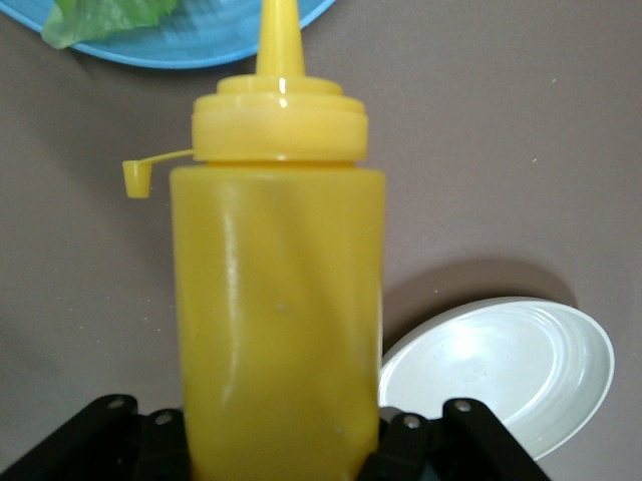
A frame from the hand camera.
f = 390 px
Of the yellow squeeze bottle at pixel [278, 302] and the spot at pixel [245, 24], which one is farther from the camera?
The spot at pixel [245, 24]
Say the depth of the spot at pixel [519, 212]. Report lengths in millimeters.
248 millimeters
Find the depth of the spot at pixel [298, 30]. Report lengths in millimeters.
88 millimeters
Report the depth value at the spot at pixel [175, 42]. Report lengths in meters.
0.171 meters
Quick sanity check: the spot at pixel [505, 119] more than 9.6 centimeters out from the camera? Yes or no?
Yes
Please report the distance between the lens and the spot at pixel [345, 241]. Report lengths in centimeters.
8.0 centimeters
